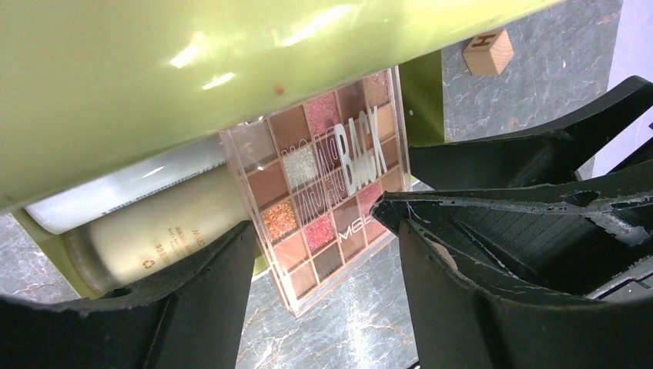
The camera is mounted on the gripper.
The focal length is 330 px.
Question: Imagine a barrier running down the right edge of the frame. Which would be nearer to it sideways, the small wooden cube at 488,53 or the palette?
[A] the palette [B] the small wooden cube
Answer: [B] the small wooden cube

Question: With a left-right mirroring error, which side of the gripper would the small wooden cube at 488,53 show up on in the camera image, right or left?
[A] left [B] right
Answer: [A] left

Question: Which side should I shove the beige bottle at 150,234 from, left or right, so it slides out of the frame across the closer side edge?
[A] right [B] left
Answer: [A] right

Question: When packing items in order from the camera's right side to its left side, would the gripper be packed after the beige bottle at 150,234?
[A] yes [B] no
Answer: [B] no

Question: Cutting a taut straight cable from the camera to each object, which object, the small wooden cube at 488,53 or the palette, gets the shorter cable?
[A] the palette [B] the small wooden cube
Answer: [A] the palette

